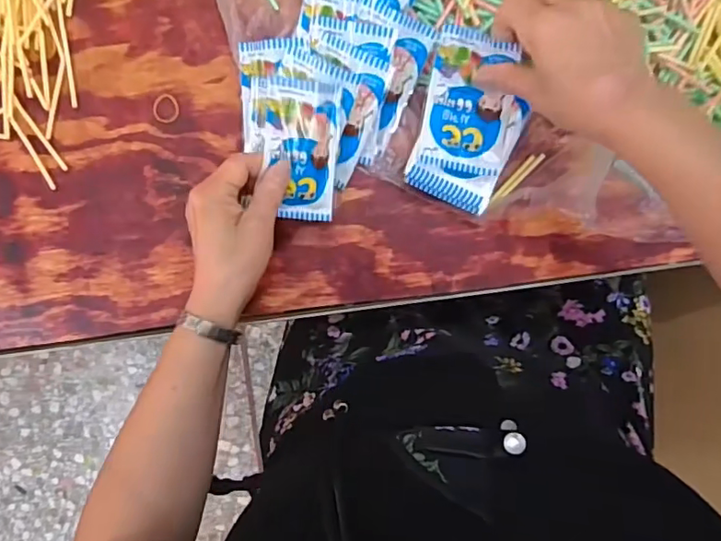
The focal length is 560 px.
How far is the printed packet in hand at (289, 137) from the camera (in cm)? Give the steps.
Edges: (293, 78), (293, 220)
True span ≈ 10.9 cm
Apparent span = 220 - 78 = 142 px
Distance = focal length * true span / apparent span = 560 * 10.9 / 142 = 43.0 cm
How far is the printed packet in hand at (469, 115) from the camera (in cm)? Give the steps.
Edges: (490, 36), (448, 204)
True span ≈ 13.5 cm
Apparent span = sqrt((490 - 448)^2 + (204 - 36)^2) = 173 px
Distance = focal length * true span / apparent span = 560 * 13.5 / 173 = 43.7 cm
